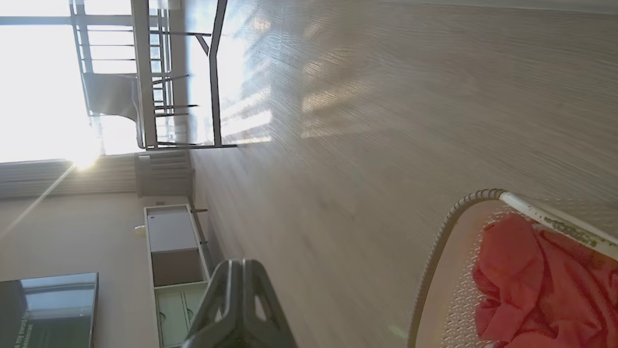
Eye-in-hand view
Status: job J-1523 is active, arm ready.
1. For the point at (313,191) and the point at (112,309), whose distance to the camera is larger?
I think the point at (112,309).
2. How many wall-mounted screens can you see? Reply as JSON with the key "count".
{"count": 1}
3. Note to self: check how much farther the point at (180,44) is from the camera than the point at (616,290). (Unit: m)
Roughly 2.88 m farther from the camera.
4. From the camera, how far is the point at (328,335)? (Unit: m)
1.11 m, roughly.
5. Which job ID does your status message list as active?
Job J-1523
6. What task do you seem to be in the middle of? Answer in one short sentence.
I seem to be handling laundry in a living room.
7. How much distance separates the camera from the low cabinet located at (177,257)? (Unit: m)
Its depth is about 2.32 m.
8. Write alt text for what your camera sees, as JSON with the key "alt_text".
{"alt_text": "Sideways view of a sunlit room with a wooden floor, a table by the window and a basket holding red cloth."}
